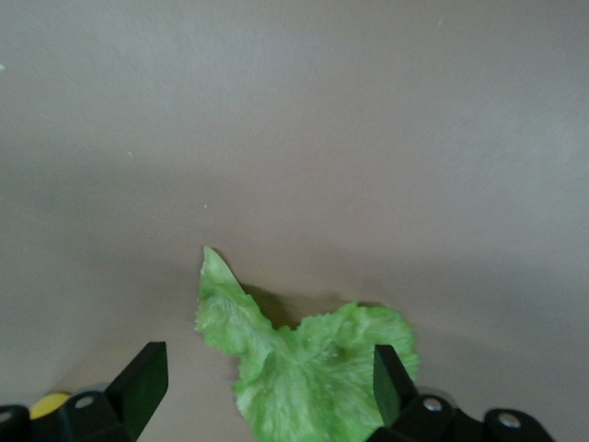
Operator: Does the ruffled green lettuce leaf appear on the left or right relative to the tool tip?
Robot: Right
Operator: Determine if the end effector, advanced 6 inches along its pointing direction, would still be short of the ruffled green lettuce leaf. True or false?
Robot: False
